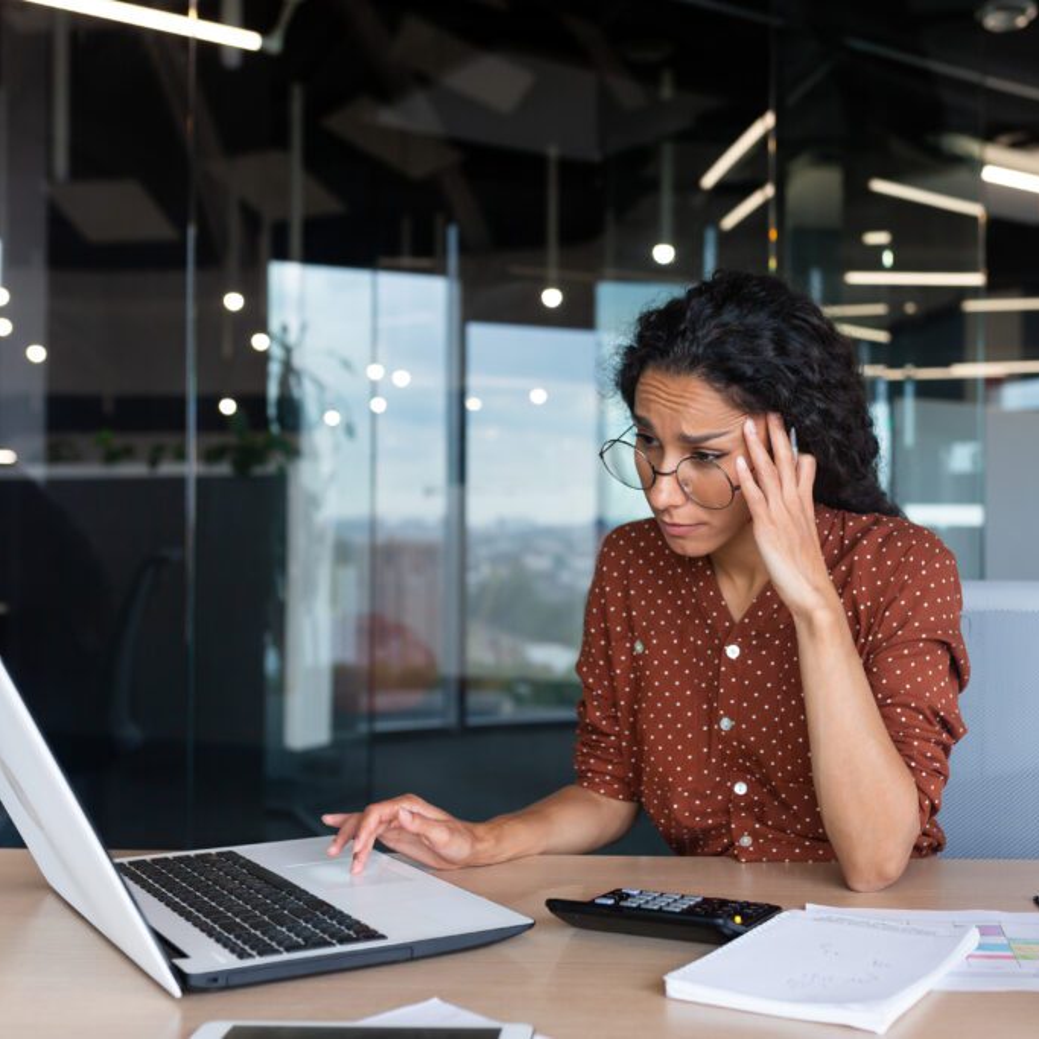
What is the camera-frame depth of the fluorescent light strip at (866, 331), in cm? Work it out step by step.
Edge pixels: (836, 328), (890, 338)
Real size across the view ≈ 16.7 cm
Size in pixels = √((890 - 836)² + (338 - 328)²) = 55 px
Focal length ≈ 1440 px
Distance from the camera = focal length · real size / size in pixels = 1440 · 16.7 / 55 = 437.2 cm
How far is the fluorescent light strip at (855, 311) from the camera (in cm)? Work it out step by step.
Edge pixels: (822, 312), (889, 307)
Real size across the view ≈ 20.0 cm
Size in pixels = √((889 - 822)² + (312 - 307)²) = 67 px
Distance from the camera = focal length · real size / size in pixels = 1440 · 20.0 / 67 = 429.9 cm
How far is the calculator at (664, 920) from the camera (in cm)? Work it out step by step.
Edge pixels: (545, 901), (756, 926)
Real size across the view ≈ 17.7 cm
Size in pixels = √((756 - 545)² + (926 - 901)²) = 212 px
Distance from the camera = focal length · real size / size in pixels = 1440 · 17.7 / 212 = 120.2 cm
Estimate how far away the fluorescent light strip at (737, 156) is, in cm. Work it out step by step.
Edge pixels: (774, 113), (700, 188)
Real size across the view ≈ 33.0 cm
Size in pixels = √((774 - 700)² + (188 - 113)²) = 105 px
Distance from the camera = focal length · real size / size in pixels = 1440 · 33.0 / 105 = 452.6 cm
